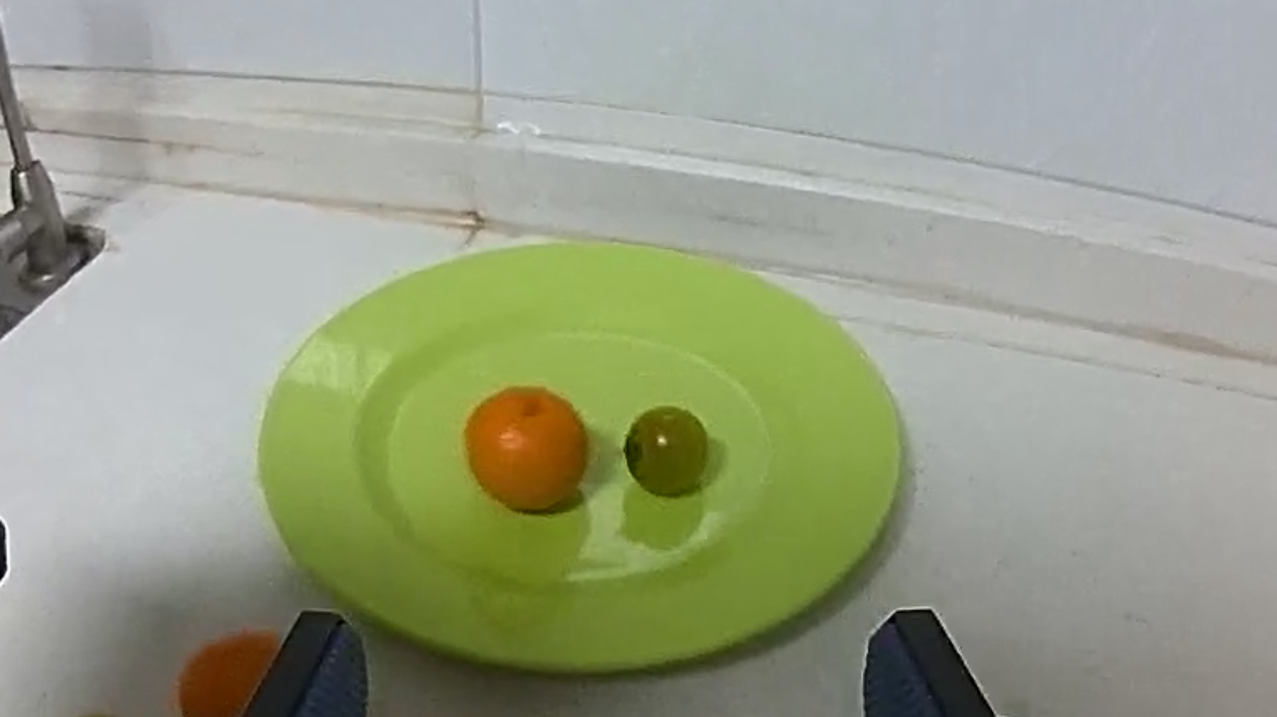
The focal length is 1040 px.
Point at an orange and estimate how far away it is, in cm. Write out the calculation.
Pixel: (530, 451)
Endpoints: (526, 387), (526, 511)
Size in the image = 511 - 387 = 124 px
Actual size ≈ 3.9 cm
Depth = focal length · actual size / size in the image = 1040 · 3.9 / 124 = 32.7 cm
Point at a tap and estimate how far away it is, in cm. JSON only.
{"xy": [36, 238], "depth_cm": 47.0}
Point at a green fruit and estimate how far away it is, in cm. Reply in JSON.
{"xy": [669, 451], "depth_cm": 32.5}
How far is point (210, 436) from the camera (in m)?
0.367
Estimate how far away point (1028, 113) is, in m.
0.407
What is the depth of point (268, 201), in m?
0.518
